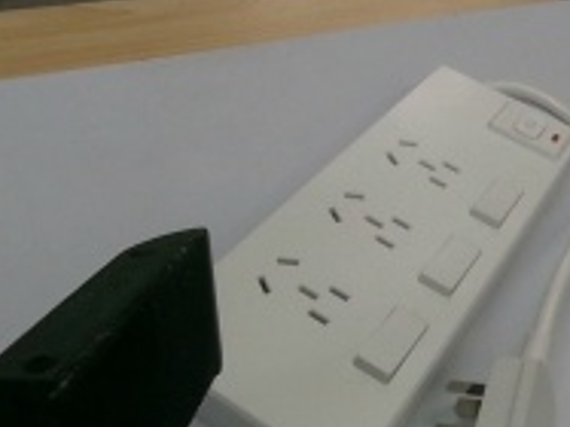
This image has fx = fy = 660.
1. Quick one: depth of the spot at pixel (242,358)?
22.3 cm
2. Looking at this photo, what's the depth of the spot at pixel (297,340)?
22.8 cm
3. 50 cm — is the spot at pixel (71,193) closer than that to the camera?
Yes
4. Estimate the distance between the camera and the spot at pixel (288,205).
27.1 cm
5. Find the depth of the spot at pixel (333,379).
21.8 cm
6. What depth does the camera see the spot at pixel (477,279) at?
24.8 cm
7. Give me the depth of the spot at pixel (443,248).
25.6 cm
